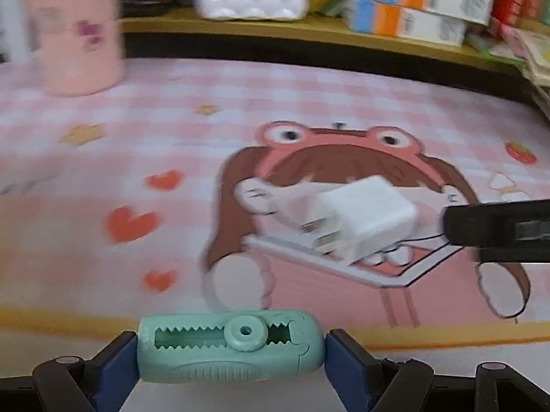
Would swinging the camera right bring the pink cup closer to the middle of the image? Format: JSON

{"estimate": "no"}

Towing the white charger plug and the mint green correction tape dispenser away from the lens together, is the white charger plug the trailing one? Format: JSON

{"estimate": "no"}

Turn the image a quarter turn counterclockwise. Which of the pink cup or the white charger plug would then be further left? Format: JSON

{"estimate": "the pink cup"}

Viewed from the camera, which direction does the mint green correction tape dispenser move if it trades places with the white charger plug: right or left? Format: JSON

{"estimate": "right"}

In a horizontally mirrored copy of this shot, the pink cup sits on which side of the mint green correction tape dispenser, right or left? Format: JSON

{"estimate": "right"}

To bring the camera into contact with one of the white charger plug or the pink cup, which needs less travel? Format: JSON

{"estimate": "the white charger plug"}

